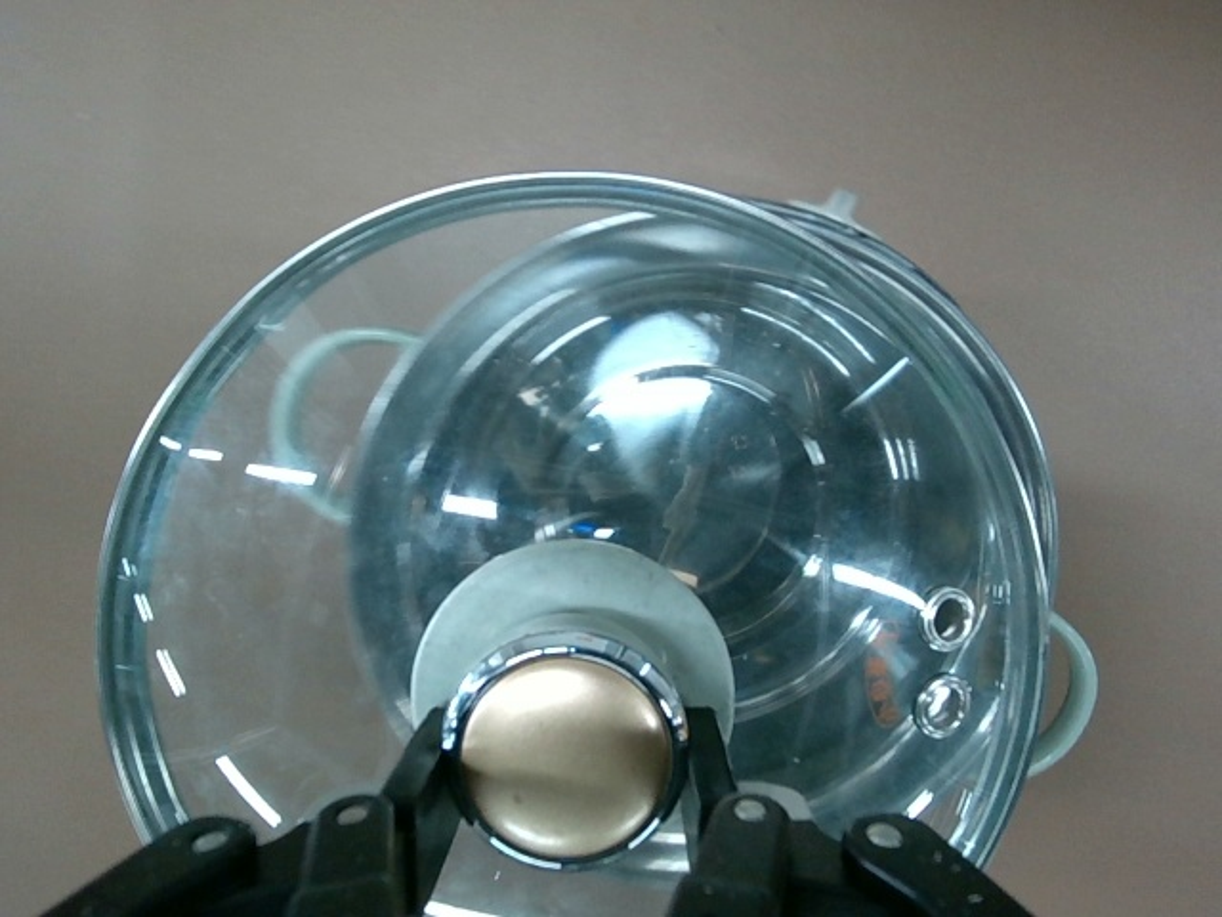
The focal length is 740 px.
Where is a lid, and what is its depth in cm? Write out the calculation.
Location: (711, 386)
Edges: (117, 496), (1054, 526)
Size in pixels = √((1054 − 117)² + (526 − 496)²) = 937 px
True size ≈ 24.4 cm
Depth = focal length × true size ÷ size in pixels = 740 × 24.4 ÷ 937 = 19.3 cm
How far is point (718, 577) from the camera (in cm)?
21.7
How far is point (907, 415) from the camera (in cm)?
19.5
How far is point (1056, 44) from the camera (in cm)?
33.8
